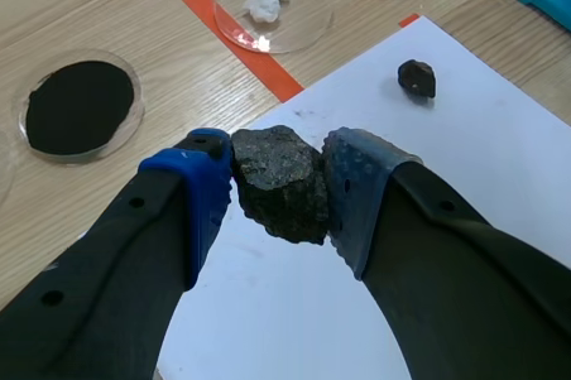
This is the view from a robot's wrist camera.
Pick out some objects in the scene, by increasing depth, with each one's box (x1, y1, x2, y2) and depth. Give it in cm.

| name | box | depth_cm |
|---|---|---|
| clear petri dish | [14, 49, 144, 164] | 33.9 |
| black powder | [25, 61, 134, 155] | 33.9 |

